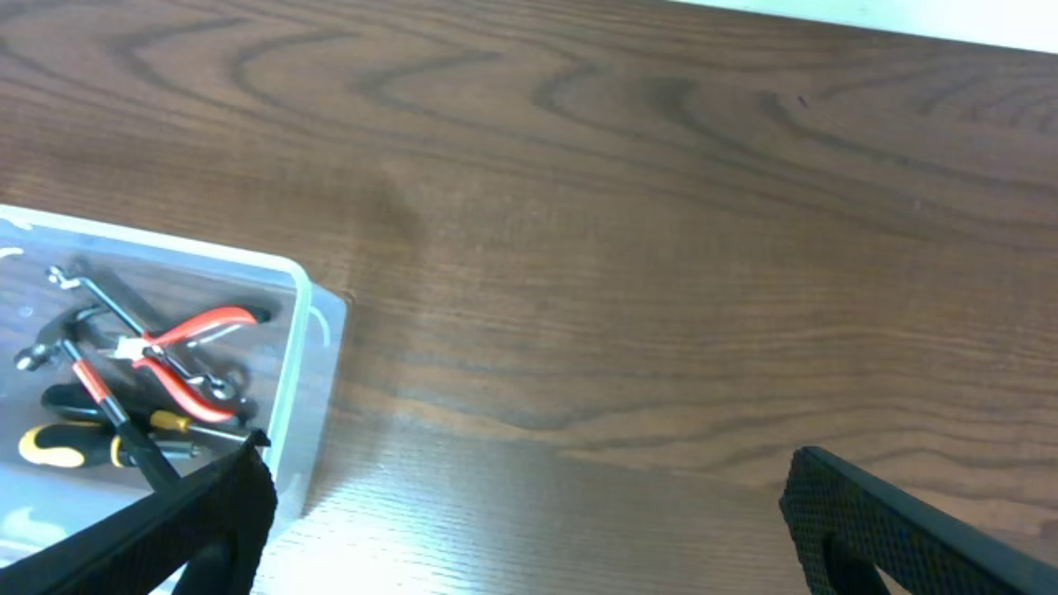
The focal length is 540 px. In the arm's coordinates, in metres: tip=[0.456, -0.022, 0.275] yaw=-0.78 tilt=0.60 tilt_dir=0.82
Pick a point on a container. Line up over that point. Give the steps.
Container: at (177, 275)
Where the gripper would land: (531, 414)
Offset right in the picture ≈ -0.263 m
Offset up in the picture ≈ 0.097 m
Picture right, in the arm's axes = (cos(yaw), sin(yaw)) = (cos(-0.78), sin(-0.78)) = (0.711, -0.703)
Picture up, in the arm's axes = (-sin(yaw), cos(yaw)) = (0.703, 0.711)
Move = offset right × picture right + offset up × picture up = -0.263 × (0.711, -0.703) + 0.097 × (0.703, 0.711) = (-0.119, 0.254) m
Target = tip + move = (0.456, -0.022) + (-0.119, 0.254) = (0.337, 0.232) m
Length of the move = √((-0.119)² + 0.254²) = 0.280 m
Lined up already (within 0.02 m)? 0.280 ≥ 0.02, so no
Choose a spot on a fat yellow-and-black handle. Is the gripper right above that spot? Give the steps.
Fat yellow-and-black handle: at (71, 445)
Where the gripper would land: (531, 414)
Offset right in the picture ≈ -0.303 m
Offset up in the picture ≈ -0.023 m
Picture right, in the arm's axes = (cos(yaw), sin(yaw)) = (cos(-0.78), sin(-0.78)) = (0.711, -0.703)
Picture up, in the arm's axes = (-sin(yaw), cos(yaw)) = (0.703, 0.711)
Move = offset right × picture right + offset up × picture up = -0.303 × (0.711, -0.703) + (-0.023) × (0.703, 0.711) = (-0.232, 0.197) m
Target = tip + move = (0.456, -0.022) + (-0.232, 0.197) = (0.224, 0.175) m
Length of the move = √((-0.232)² + 0.197²) = 0.304 m
Lined up (within 0.02 m)? 0.304 ≥ 0.02, so no
